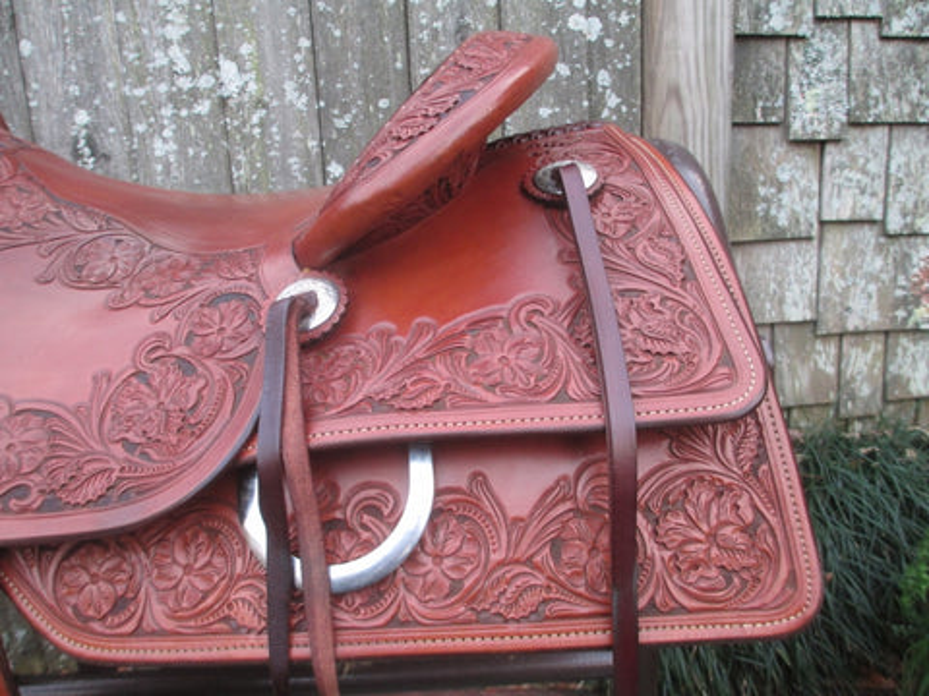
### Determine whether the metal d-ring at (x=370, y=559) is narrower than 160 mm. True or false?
True

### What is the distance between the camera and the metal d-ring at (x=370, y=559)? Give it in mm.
363 mm

